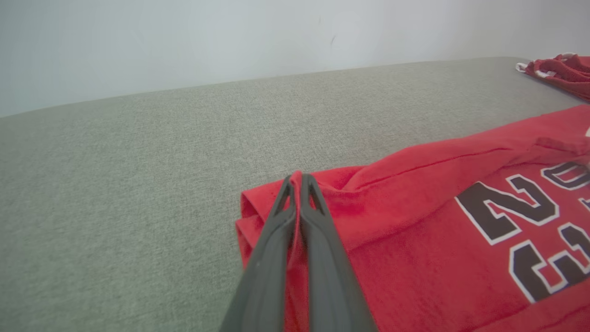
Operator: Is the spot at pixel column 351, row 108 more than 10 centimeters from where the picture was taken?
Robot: Yes
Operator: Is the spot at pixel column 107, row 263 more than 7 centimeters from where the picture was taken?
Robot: Yes
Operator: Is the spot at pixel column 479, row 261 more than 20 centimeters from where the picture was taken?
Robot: No
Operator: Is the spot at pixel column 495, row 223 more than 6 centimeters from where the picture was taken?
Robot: Yes
